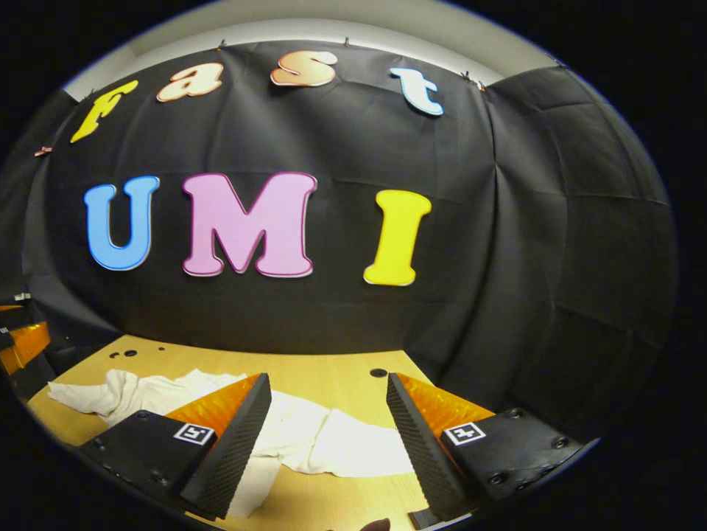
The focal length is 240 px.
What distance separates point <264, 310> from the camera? 0.485 m.
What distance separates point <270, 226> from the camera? 0.443 m.
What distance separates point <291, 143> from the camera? 0.412 m.
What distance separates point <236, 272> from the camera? 0.448 m.
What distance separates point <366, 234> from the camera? 0.504 m.
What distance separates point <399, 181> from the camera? 0.491 m.
